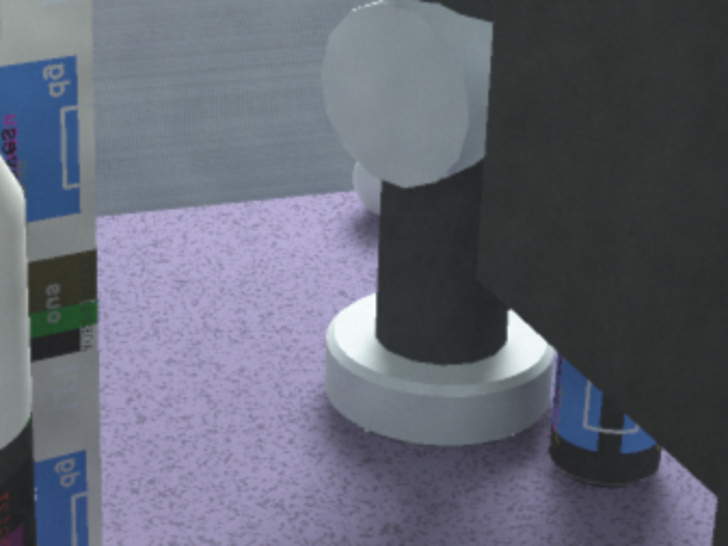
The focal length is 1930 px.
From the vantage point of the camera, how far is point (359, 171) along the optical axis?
1.176m

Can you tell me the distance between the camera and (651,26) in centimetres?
71.8

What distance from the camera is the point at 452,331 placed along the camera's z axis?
945 mm

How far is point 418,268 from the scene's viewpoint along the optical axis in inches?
36.72

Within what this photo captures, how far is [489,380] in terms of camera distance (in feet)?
3.084

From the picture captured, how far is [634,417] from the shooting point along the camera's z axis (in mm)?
775
